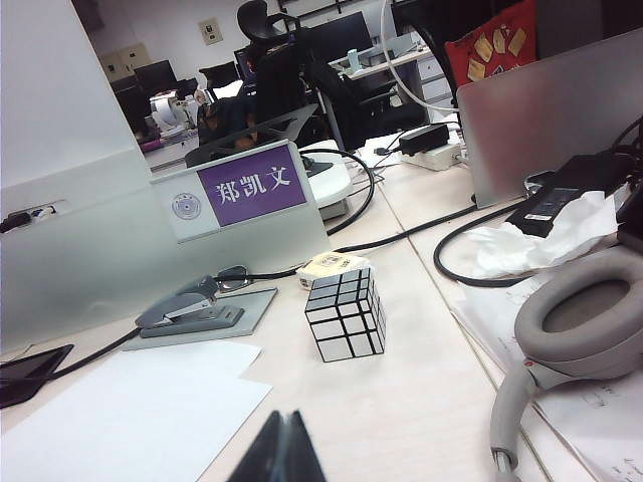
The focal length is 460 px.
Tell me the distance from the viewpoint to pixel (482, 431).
29.9 cm
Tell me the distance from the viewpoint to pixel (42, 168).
71.8 cm
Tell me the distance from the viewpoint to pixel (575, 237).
40.3 cm
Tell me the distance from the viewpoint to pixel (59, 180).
71.9 cm
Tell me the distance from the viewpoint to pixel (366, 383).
37.4 cm
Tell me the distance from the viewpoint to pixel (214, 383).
44.0 cm
